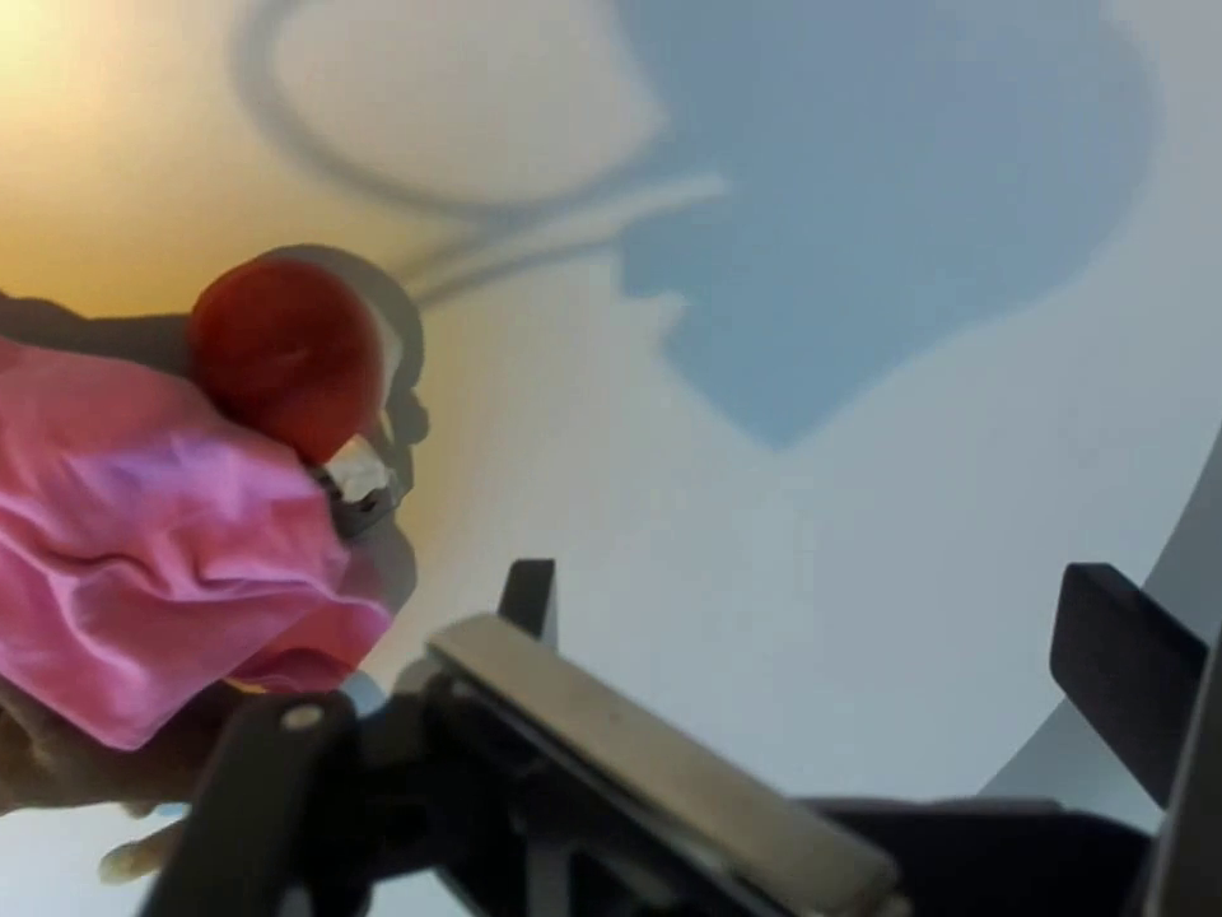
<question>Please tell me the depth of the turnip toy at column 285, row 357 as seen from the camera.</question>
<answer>It's roughly 13.5 inches from the lens.</answer>
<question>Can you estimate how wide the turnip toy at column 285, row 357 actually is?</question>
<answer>Just about 3.1 inches.</answer>
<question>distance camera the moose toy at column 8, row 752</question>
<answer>Approximately 15.4 inches.</answer>
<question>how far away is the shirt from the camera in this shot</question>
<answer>About 13.6 inches from the camera.</answer>
